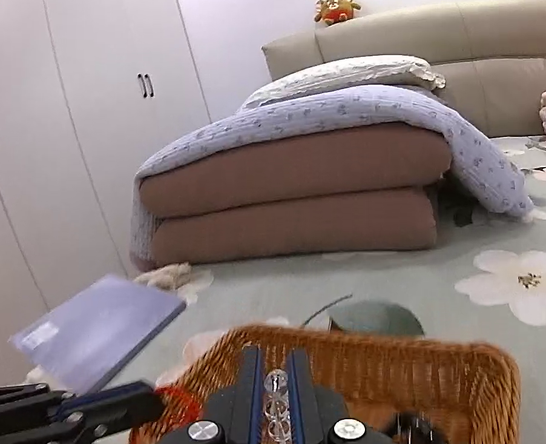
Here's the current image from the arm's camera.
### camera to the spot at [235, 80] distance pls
79.5 inches.

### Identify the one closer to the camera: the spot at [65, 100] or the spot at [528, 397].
The spot at [528, 397].

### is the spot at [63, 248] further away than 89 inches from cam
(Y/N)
N.

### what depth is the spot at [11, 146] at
42.7 inches.

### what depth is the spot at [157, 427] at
10.8 inches.

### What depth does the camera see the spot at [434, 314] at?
16.7 inches.

